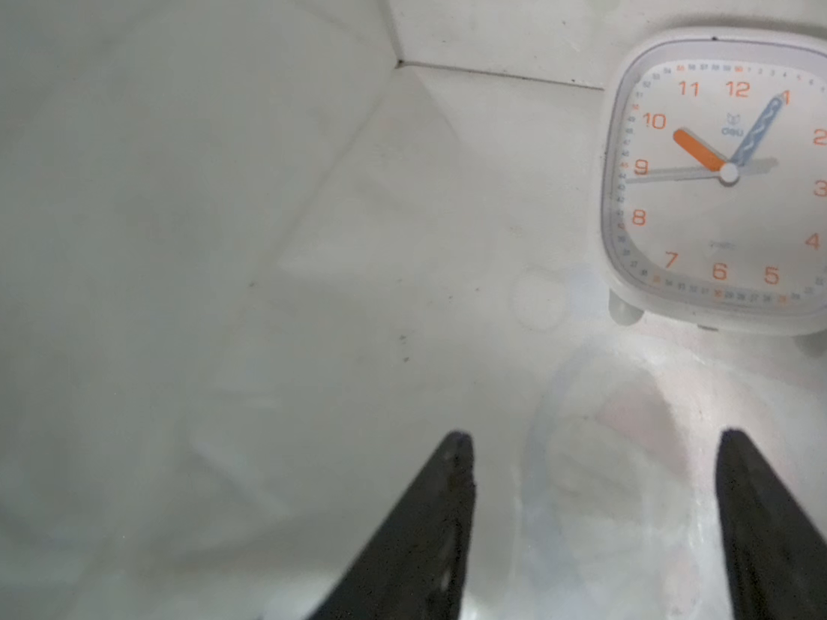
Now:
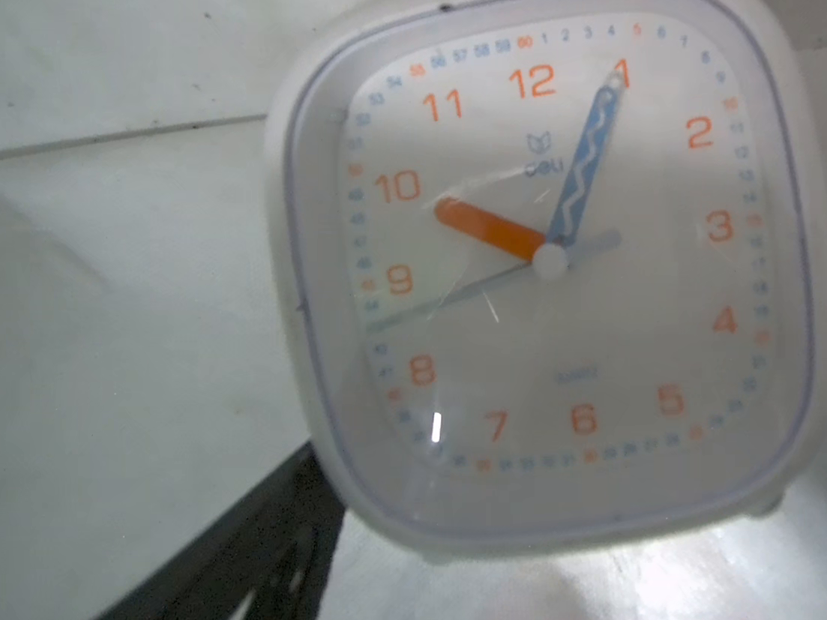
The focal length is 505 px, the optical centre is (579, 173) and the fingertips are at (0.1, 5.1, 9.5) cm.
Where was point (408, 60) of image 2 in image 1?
[677, 62]
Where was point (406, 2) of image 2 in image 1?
[694, 32]
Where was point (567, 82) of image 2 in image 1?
[755, 93]
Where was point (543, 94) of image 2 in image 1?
[741, 96]
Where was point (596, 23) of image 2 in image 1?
[778, 69]
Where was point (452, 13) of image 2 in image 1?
[715, 42]
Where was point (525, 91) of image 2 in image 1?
[732, 92]
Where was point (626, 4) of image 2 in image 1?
[799, 62]
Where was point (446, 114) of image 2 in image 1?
[688, 92]
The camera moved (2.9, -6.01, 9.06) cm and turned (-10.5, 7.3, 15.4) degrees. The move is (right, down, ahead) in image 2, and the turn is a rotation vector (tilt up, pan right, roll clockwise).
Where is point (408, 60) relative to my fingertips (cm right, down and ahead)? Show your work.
In image 1: (677, 62)
Lens distortion: small
Corrected for the turn = (677, 62) rotated by (10.5, -7.3, -15.4) degrees = (569, -52)
Parallax in x = 569 - 408 = 161 px
Pixels from centre = 569 - 579 = -10 px
Depth = (focal length * move right - pixels from centre * move ahead) / parallax = (505 * 2.9 - (-10) * 9.06) / 161 = (1464.5 - (-90.6)) / 161 = 1555.1 / 161 = 9.7 cm
Right of the camera ~ -3.3 cm
Down from the camera ~ -2.0 cm
From the fingertips = (right, down, depth) - fingertips = (-3.3, -2.0, 9.7) - (0.1, 5.1, 9.5) = (-3.4, -7.1, 0.2) cm
Is that point where the fingertips would close? no
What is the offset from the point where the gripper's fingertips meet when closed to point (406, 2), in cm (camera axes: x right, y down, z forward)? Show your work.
In image 1: (694, 32)
Lens distortion: small
Corrected for the turn = (694, 32) rotated by (10.5, -7.3, -15.4) degrees = (578, -89)
Parallax in x = 578 - 406 = 172 px
Pixels from centre = 578 - 579 = -1 px
Depth = (focal length * move right - pixels from centre * move ahead) / parallax = (505 * 2.9 - (-1) * 9.06) / 172 = (1464.5 - (-9.06)) / 172 = 1473.56 / 172 = 8.6 cm
Right of the camera ~ -3.0 cm
Down from the camera ~ -2.7 cm
From the fingertips = (right, down, depth) - fingertips = (-3.0, -2.7, 8.6) - (0.1, 5.1, 9.5) = (-3.1, -7.8, -0.9) cm
Is that point where the fingertips would close? no
